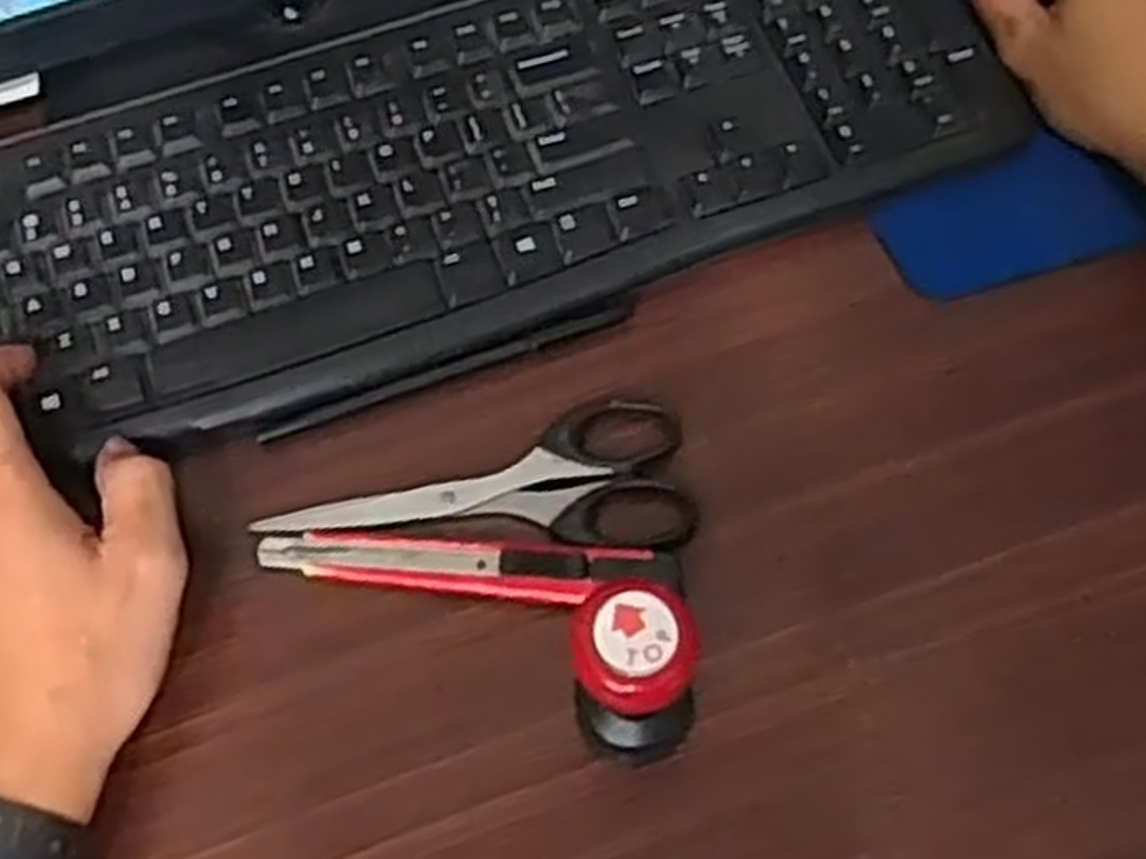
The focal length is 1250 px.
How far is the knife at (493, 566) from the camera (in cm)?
42.3
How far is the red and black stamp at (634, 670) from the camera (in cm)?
36.9
